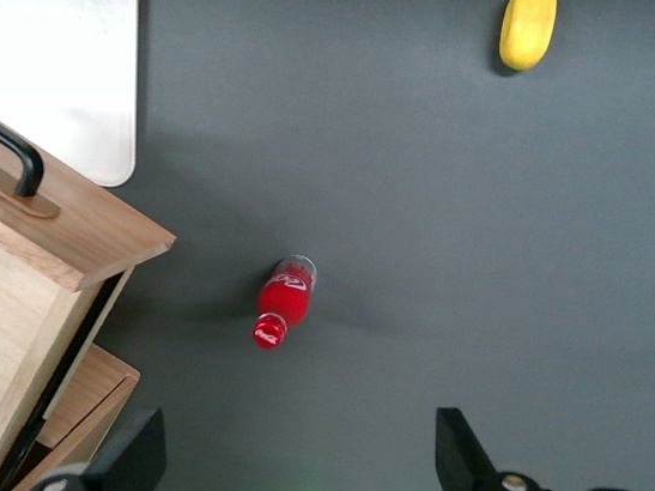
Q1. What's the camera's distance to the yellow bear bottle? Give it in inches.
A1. I can't tell, because I don't see any yellow bear bottle.

Q2. Camera distance of point (559, 89)? Give it in inches.
A2. 20.9in

